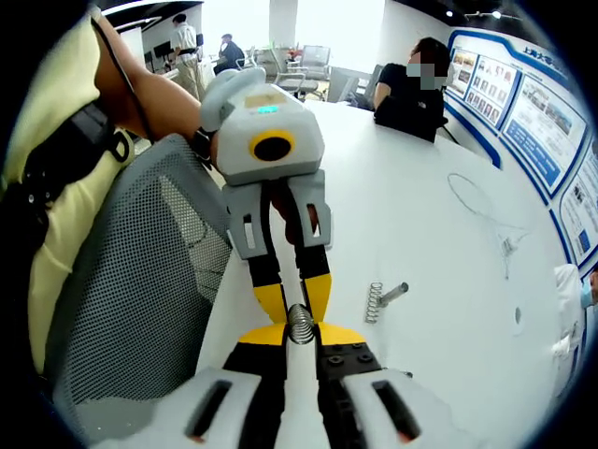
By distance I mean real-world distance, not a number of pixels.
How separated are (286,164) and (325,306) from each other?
107mm

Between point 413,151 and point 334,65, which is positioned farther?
point 334,65

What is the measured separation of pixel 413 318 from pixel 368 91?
53.90 inches

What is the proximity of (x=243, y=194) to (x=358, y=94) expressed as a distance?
133.9 cm

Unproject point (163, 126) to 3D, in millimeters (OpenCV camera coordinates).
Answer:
(-182, -137, 184)

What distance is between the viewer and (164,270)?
0.597 ft

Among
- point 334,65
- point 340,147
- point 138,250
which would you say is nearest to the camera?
point 138,250

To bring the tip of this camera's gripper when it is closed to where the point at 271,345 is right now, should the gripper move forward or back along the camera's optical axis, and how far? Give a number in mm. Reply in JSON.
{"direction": "back", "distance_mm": 49}

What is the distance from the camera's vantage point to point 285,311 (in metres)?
0.14

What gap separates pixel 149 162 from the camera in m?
0.15

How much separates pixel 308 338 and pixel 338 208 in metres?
0.23

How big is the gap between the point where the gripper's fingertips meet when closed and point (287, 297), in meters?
0.11

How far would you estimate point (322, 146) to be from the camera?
12.9 centimetres

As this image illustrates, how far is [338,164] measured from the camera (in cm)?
38.2

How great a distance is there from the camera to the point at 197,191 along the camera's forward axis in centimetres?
21.6

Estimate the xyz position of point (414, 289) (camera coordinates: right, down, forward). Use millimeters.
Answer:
(160, 83, 241)

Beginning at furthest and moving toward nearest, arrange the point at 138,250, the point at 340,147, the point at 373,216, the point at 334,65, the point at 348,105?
the point at 334,65, the point at 348,105, the point at 340,147, the point at 373,216, the point at 138,250

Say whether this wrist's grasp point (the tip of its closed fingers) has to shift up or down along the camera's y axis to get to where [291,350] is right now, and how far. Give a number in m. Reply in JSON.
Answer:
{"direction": "down", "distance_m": 0.072}

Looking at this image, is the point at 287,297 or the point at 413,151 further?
the point at 413,151

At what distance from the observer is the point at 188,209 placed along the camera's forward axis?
213 mm

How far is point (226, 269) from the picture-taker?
0.795ft

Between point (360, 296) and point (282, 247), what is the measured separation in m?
0.12

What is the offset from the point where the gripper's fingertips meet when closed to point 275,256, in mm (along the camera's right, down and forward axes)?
(-25, -42, 25)

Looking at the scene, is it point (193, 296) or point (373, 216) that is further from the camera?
point (373, 216)

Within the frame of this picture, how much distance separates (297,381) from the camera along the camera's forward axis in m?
0.17

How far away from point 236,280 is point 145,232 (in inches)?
5.03

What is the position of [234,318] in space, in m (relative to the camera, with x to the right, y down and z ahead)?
(-0.080, 0.104, 0.208)
